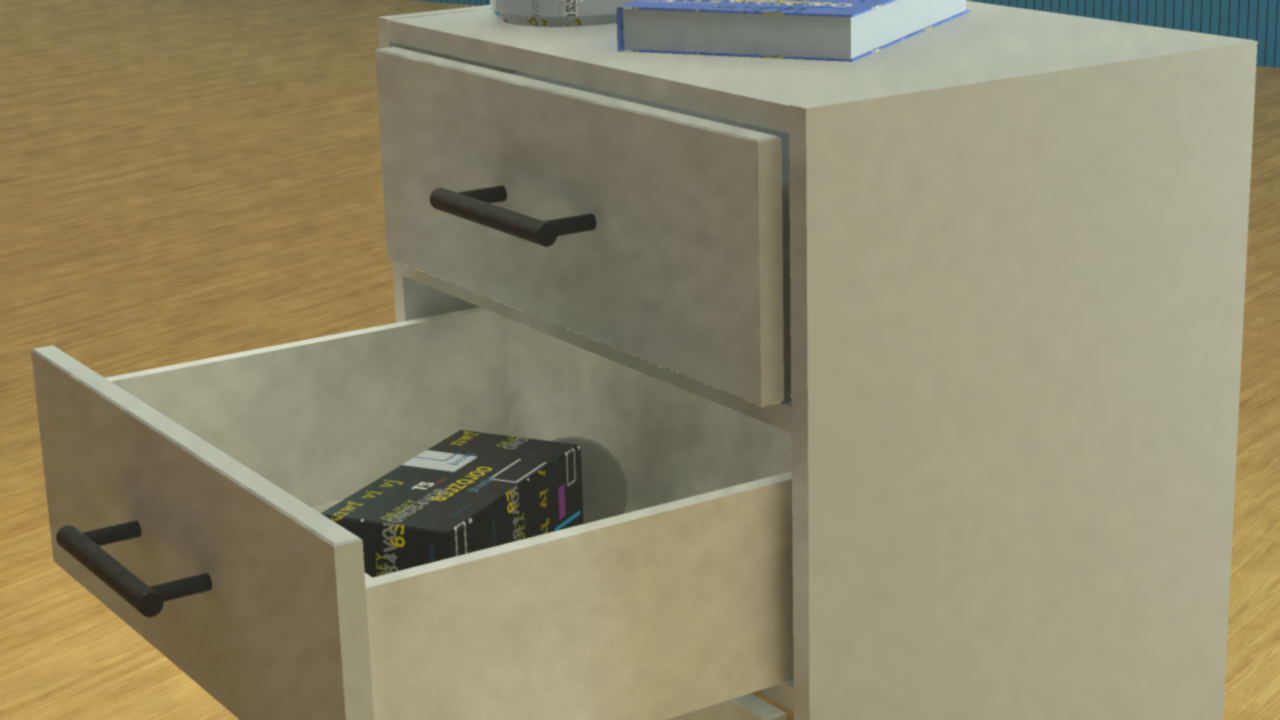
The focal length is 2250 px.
Q1. Which object, the surface at (609, 688) or the surface at (653, 442), has more distance to the camera?
A1. surface at (653, 442)

Q2. Of the surface at (314, 514) and the book seen at (777, 26), which lies nearer to the camera?
A2. surface at (314, 514)

Q3. How far is the surface at (634, 705) located from the book seen at (777, 26) in millimeters? Number only.
A3. 317

Q4. Checking: how far is the surface at (367, 316) from my camera right now in millimeters? Number only.
A4. 2653

Q5. I'd like to know which is nearer the camera: the surface at (634, 705) or the surface at (1249, 330).
A5. surface at (634, 705)

Q6. Report the point-to-point distance between the surface at (367, 316) and the surface at (1249, 330). Measure in millimeters. Number only.
A6. 1010

